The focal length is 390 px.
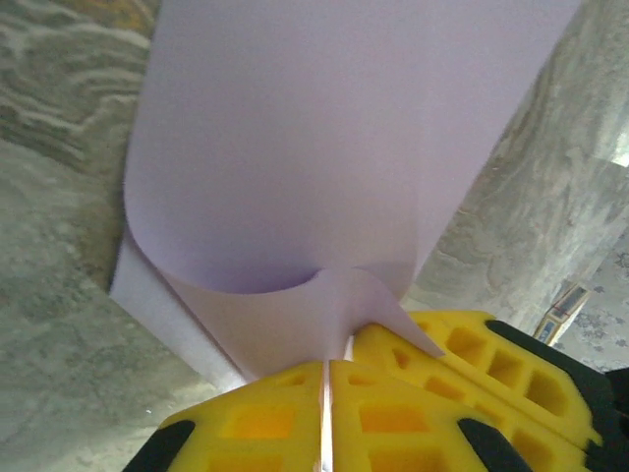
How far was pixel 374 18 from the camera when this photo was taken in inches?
2.70

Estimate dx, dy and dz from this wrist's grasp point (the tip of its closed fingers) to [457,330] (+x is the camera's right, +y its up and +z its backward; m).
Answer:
(0.041, 0.006, -0.025)

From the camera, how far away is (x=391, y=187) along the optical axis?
98 millimetres

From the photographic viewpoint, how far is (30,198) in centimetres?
4.7

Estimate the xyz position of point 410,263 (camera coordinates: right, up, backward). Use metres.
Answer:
(0.030, -0.009, -0.127)

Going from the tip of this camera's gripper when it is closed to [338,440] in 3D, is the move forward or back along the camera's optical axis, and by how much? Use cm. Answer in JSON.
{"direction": "back", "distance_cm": 3.5}

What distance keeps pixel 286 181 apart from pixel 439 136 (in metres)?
0.050

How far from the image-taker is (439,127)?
0.326 feet

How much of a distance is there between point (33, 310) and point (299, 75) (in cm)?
5.4

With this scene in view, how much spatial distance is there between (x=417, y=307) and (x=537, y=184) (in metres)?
0.085

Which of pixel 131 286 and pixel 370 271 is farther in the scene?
pixel 370 271

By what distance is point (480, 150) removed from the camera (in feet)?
0.401

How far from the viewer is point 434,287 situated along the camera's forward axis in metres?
0.156

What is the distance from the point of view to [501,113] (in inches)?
4.69

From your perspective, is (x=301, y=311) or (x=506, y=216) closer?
(x=301, y=311)

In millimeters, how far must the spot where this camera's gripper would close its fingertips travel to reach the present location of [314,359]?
12

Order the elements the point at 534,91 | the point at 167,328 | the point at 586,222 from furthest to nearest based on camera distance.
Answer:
the point at 586,222
the point at 534,91
the point at 167,328

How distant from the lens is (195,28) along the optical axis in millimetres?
50

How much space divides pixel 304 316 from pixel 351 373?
0.020m

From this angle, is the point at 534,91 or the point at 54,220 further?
the point at 534,91

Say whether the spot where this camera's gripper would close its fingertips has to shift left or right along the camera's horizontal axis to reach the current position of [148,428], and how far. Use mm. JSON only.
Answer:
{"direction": "left", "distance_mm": 39}

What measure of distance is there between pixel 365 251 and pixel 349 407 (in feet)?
0.152

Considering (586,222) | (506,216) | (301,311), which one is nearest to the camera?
(301,311)

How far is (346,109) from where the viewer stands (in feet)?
0.246

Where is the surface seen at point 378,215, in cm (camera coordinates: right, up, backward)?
(1.6, 0.5, -10.1)

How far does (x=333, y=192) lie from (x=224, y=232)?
0.026m

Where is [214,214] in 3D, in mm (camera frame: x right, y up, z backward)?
(-18, 4, -67)
